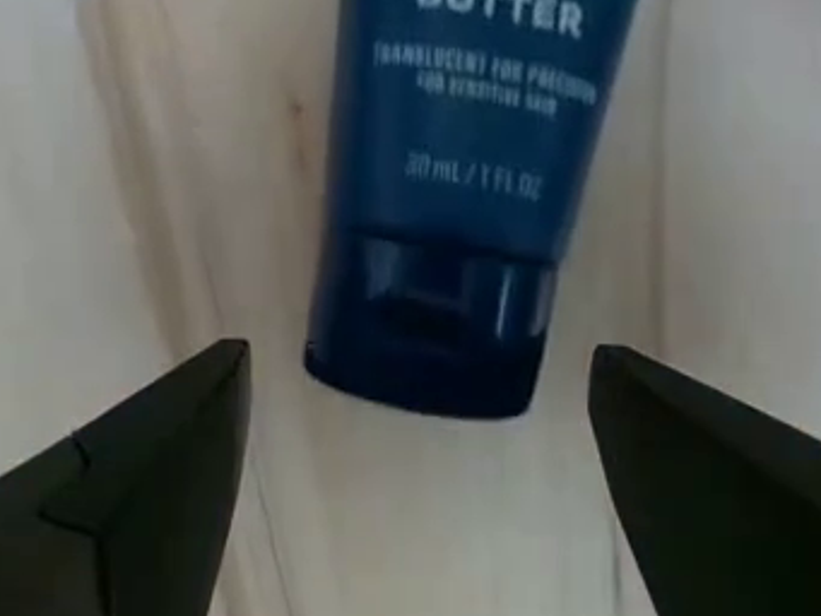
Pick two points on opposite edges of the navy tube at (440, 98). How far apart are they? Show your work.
Physical size ≈ 3.2 cm
Opposite edges: (335, 89), (603, 114)
Size in the image = sqrt((603 - 335)^2 + (114 - 89)^2) = 269 px
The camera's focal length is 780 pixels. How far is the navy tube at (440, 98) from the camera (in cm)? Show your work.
Distance = focal length * physical size / size in the image = 780 * 3.2 / 269 = 9.3 cm
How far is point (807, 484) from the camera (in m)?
0.066
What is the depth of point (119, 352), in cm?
11.8
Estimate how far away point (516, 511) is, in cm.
12.0
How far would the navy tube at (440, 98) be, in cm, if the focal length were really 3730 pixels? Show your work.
Distance = focal length * physical size / size in the image = 3730 * 3.2 / 269 = 44.4 cm
